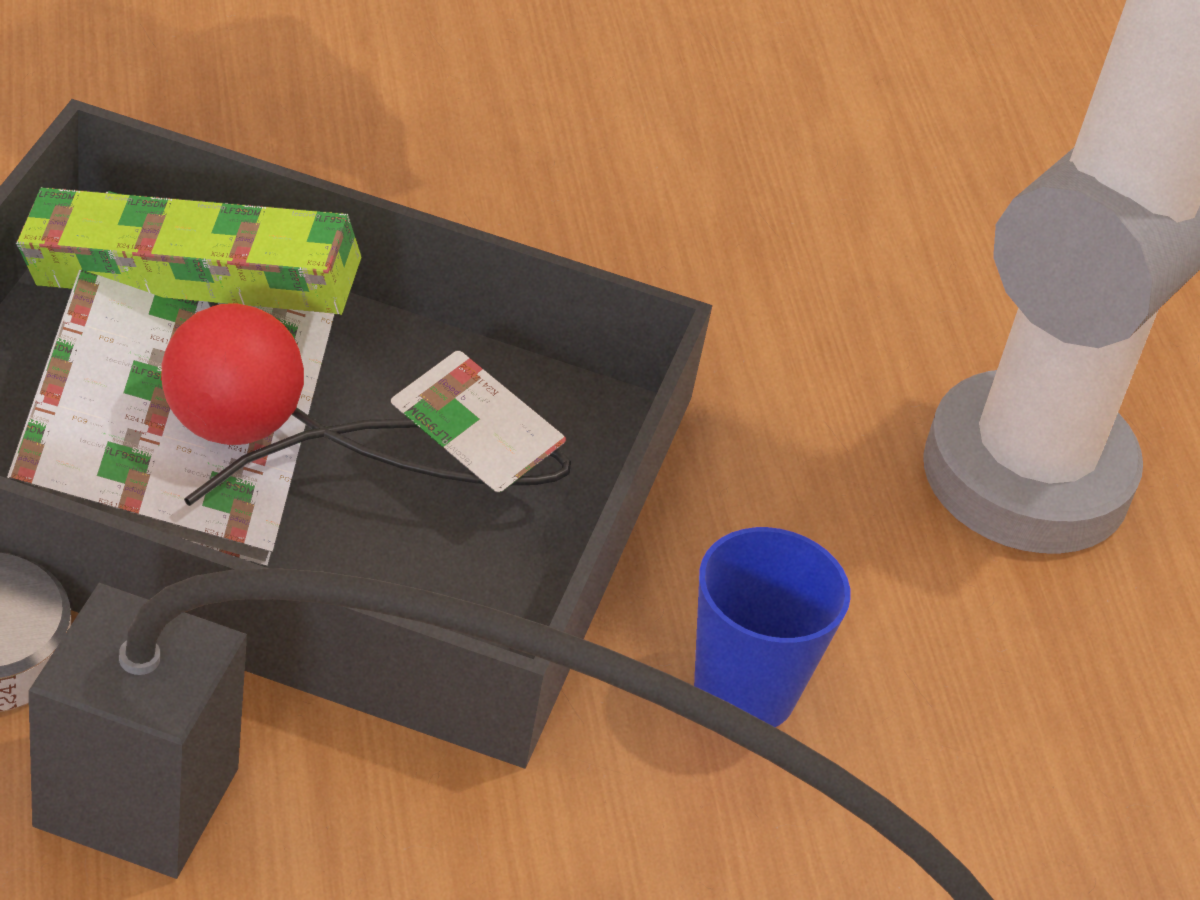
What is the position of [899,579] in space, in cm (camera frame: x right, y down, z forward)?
(16.8, 7.3, 144.3)

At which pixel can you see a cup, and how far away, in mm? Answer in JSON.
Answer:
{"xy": [770, 603], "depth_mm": 1362}

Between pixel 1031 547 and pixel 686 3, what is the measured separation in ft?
1.75

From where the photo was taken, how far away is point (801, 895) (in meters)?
1.28

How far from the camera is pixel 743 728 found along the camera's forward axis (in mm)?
1082

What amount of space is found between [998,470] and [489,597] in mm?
305

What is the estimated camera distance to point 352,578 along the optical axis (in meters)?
1.11

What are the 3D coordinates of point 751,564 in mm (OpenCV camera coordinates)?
(79, 60, 1346)

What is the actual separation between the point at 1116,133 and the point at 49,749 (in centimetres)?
60.7

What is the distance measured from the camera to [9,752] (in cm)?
127.6

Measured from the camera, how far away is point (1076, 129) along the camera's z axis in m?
1.76

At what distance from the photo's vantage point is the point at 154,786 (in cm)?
119.0

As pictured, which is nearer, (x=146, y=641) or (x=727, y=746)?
(x=146, y=641)

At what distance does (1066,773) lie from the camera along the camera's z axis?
4.465ft

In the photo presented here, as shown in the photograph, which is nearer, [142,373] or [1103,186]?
[1103,186]

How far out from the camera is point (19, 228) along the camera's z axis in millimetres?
1485

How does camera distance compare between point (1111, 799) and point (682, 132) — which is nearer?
point (1111, 799)

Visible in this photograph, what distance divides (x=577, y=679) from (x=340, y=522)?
16.2 centimetres
